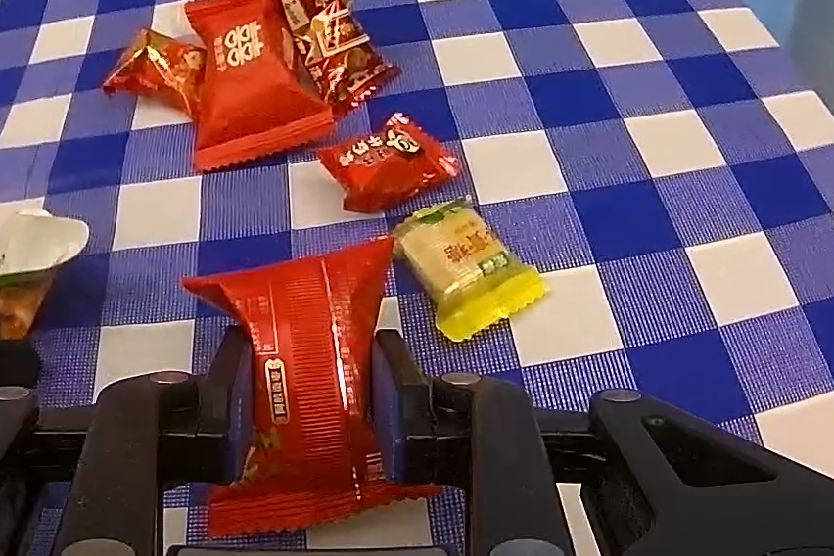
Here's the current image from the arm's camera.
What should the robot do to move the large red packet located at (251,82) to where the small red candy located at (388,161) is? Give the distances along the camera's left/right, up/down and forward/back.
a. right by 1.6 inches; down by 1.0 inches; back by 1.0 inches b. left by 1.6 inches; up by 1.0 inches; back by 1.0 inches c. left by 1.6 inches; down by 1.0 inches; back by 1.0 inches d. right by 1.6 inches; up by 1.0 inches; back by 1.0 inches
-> a
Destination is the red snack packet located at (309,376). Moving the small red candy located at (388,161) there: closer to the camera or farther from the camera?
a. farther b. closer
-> b
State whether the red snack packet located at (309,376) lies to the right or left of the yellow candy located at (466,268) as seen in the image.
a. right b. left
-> b
